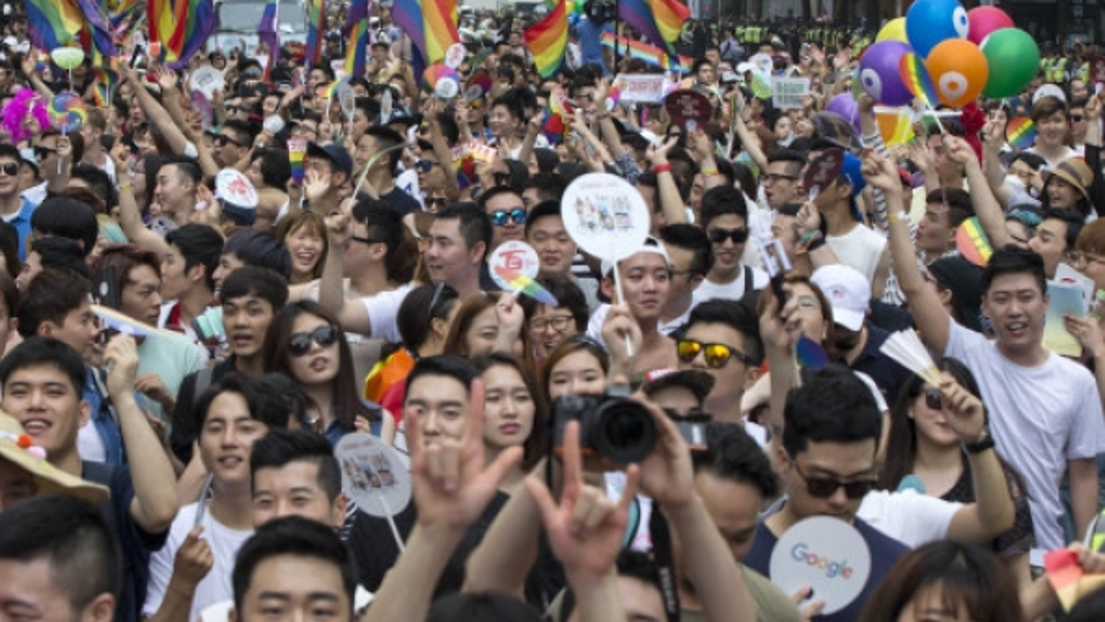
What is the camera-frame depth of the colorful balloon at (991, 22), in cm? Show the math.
Edges: (967, 25), (1015, 25)
Actual size across the line of sight: about 28.3 cm
Size in pixels = 1015 - 967 = 48 px
Focal length: about 2200 px
Distance = focal length * actual size / size in pixels = 2200 * 28.3 / 48 = 1297.1 cm
